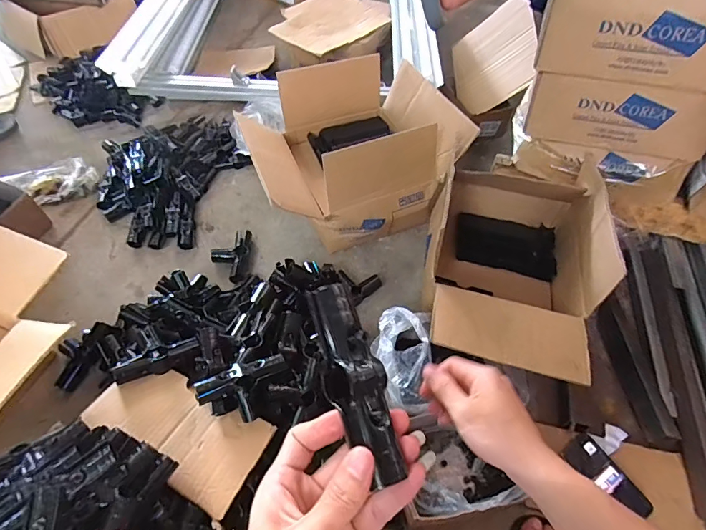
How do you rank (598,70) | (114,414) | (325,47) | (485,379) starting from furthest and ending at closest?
(325,47)
(598,70)
(114,414)
(485,379)

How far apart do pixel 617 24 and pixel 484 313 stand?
0.513 m

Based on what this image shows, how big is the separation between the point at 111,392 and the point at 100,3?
151.3cm

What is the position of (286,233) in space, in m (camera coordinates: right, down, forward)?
(-0.165, -0.078, 1.043)

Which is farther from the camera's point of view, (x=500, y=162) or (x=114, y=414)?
(x=500, y=162)

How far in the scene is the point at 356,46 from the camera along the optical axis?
4.575 ft

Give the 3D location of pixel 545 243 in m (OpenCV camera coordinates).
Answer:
(0.457, -0.052, 1.008)

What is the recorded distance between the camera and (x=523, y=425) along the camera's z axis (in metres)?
0.397

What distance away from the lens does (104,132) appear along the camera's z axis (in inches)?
50.11

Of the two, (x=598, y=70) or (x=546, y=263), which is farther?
(x=546, y=263)

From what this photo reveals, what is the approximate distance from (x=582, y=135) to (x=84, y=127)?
4.394ft

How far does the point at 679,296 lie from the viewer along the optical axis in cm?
92.2

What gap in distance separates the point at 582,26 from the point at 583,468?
0.746m

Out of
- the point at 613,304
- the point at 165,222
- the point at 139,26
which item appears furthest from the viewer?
the point at 139,26

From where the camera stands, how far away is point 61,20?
4.759ft

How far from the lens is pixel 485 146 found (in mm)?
1247

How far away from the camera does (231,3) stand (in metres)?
1.779

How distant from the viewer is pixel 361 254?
100.9 cm

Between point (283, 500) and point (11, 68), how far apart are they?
5.971 feet

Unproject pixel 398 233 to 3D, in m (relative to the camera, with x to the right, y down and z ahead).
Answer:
(0.114, -0.078, 1.063)

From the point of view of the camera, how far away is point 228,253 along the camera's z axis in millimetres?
949

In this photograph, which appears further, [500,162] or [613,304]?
[500,162]

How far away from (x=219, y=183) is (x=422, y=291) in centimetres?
62.1
